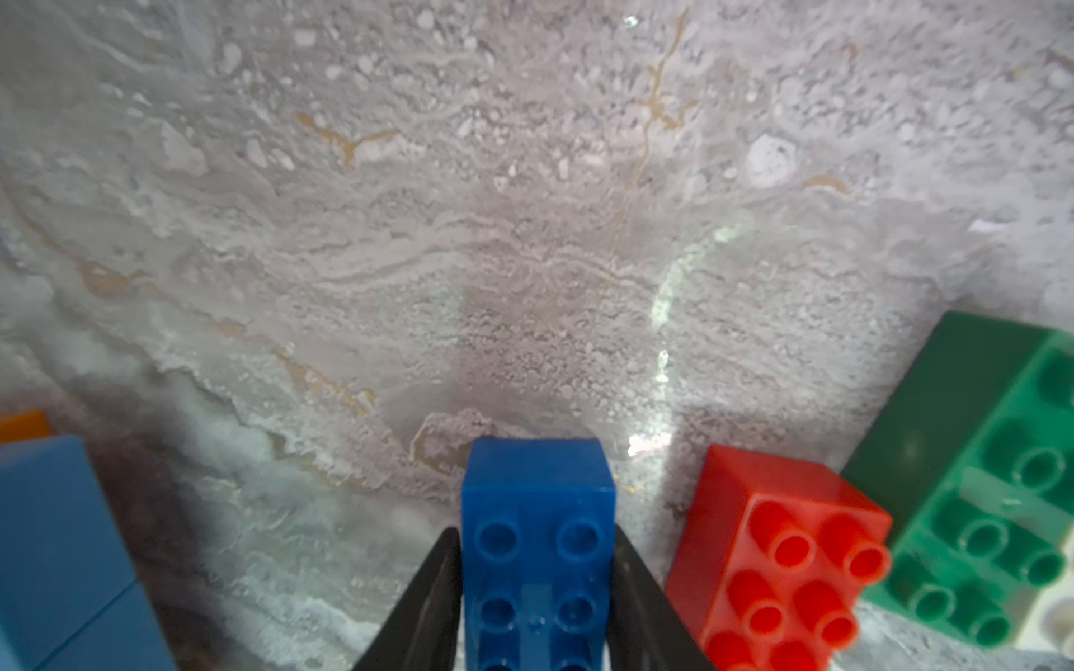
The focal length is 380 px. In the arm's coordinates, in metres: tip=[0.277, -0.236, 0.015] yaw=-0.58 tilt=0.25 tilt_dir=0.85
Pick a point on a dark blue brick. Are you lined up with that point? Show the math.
Dark blue brick: at (537, 499)
Spot straight below the gripper: (533, 542)
Offset right in the image ≈ 0.000 m
Offset up in the image ≈ 0.022 m
Image right, in the arm's axes = (cos(yaw), sin(yaw)) = (cos(-0.58), sin(-0.58)) = (0.836, -0.548)
Image up, in the arm's axes = (-sin(yaw), cos(yaw)) = (0.548, 0.836)
Move = offset right × image right + offset up × image up = 0.000 × (0.836, -0.548) + 0.022 × (0.548, 0.836) = (0.012, 0.018) m
Target = tip + move = (0.277, -0.236) + (0.012, 0.018) = (0.289, -0.218) m
Length of the move = √(0.012² + 0.018²) = 0.022 m
Lined up (within 0.02 m)? 0.022 ≥ 0.02, so no
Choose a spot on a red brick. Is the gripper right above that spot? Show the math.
Red brick: at (779, 557)
Spot straight below the gripper: (533, 542)
Offset right in the image ≈ 0.051 m
Offset up in the image ≈ 0.010 m, after correcting for the viewing angle (in raw pixels, the point is below the landing spot)
Image right, in the arm's axes = (cos(yaw), sin(yaw)) = (cos(-0.58), sin(-0.58)) = (0.836, -0.548)
Image up, in the arm's axes = (-sin(yaw), cos(yaw)) = (0.548, 0.836)
Move = offset right × image right + offset up × image up = 0.051 × (0.836, -0.548) + 0.010 × (0.548, 0.836) = (0.048, -0.020) m
Target = tip + move = (0.277, -0.236) + (0.048, -0.020) = (0.325, -0.256) m
Length of the move = √(0.048² + (-0.020)²) = 0.052 m
Lined up (within 0.02 m)? 0.052 ≥ 0.02, so no
